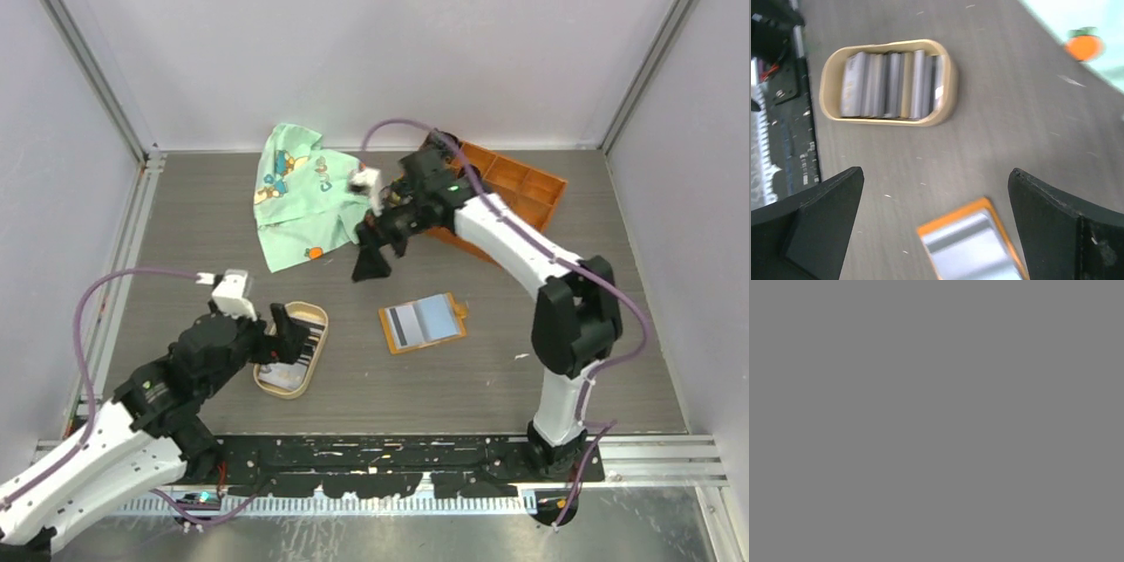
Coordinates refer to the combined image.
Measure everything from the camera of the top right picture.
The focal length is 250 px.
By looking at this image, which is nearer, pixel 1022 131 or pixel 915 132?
pixel 1022 131

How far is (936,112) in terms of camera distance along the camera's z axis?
0.977 ft

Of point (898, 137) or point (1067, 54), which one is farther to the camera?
point (898, 137)

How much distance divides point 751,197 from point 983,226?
42.4 centimetres

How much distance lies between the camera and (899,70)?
326 mm

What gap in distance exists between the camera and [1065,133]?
273 mm

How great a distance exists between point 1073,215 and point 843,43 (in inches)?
16.56

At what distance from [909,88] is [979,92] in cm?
8.8

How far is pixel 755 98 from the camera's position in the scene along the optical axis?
47.1 cm

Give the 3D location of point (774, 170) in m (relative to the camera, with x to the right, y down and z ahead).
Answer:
(-0.285, 0.054, 0.437)

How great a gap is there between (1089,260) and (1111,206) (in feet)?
0.75

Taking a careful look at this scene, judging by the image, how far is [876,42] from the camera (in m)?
0.38

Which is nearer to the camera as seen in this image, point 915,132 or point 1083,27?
point 1083,27

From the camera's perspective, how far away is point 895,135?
1.163 ft

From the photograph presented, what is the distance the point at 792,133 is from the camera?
43.0cm

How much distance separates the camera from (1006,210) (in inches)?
11.41

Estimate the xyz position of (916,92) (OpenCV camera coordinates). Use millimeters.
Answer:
(-26, -60, 316)
